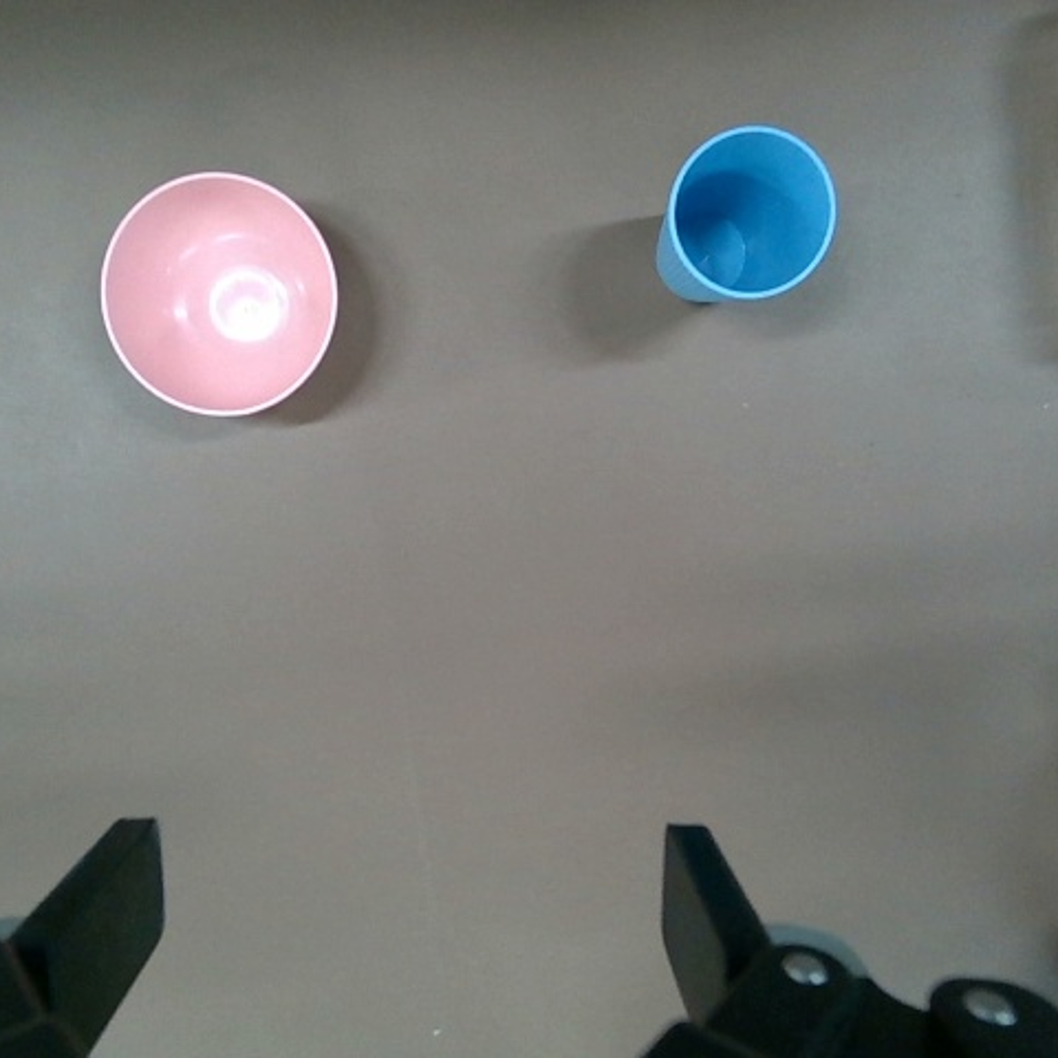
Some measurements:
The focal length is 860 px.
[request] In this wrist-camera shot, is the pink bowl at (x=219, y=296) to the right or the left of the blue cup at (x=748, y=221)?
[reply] Left
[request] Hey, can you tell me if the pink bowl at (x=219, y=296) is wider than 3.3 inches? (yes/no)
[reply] Yes
